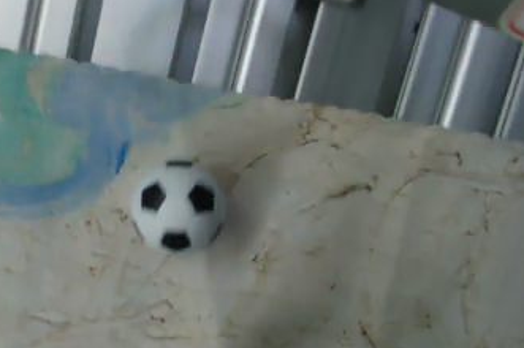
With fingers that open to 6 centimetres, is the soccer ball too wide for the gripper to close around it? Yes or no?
no
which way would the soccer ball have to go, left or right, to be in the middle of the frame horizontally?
right
